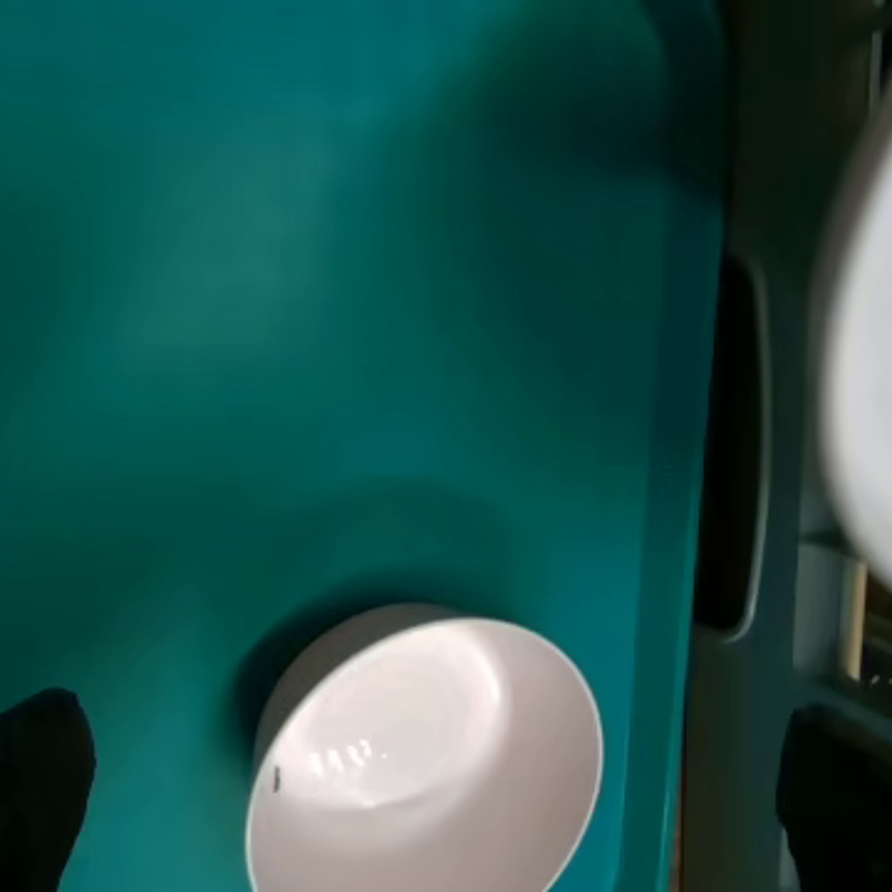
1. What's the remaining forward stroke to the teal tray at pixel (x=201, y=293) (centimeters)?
16.6
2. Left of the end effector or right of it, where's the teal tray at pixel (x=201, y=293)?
left
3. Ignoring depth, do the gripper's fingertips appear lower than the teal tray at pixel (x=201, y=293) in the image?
yes
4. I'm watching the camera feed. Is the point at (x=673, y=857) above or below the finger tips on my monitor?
below
